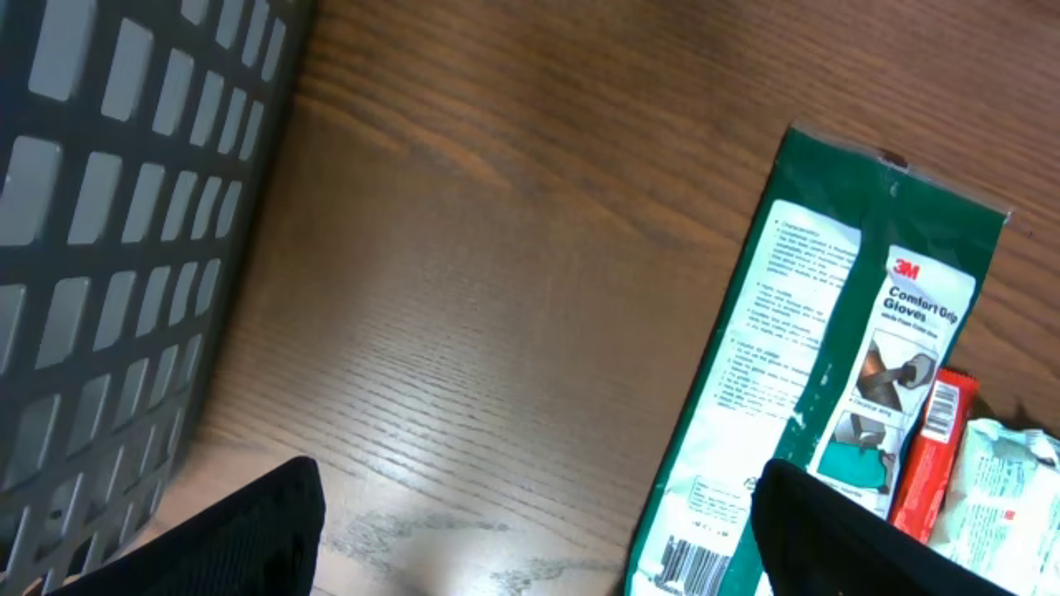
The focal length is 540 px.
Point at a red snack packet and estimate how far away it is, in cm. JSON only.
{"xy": [933, 454], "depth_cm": 30.2}
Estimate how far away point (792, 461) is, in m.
0.296
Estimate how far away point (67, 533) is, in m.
0.195
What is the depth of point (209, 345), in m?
0.272
